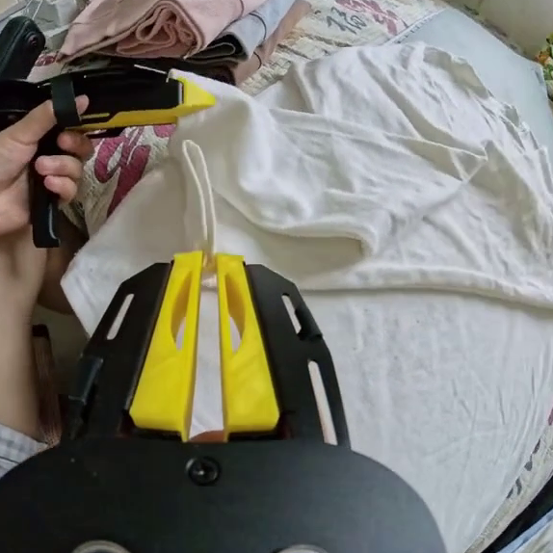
distance from camera to the point at column 421, row 148:
304mm
measured depth of the point at column 389, row 101:
325mm
farther from camera (the point at column 117, row 371 vs the point at column 410, row 276):
the point at column 410, row 276
the point at column 421, row 148 to the point at column 389, row 101 dist:
87mm
the point at column 337, row 248 camera distance:
247mm
measured depth of the point at column 298, row 241:
246mm
estimated 3D distance, the point at column 298, row 241 to the point at column 410, row 276:
117mm
the point at column 227, row 196 observed depth:
241mm
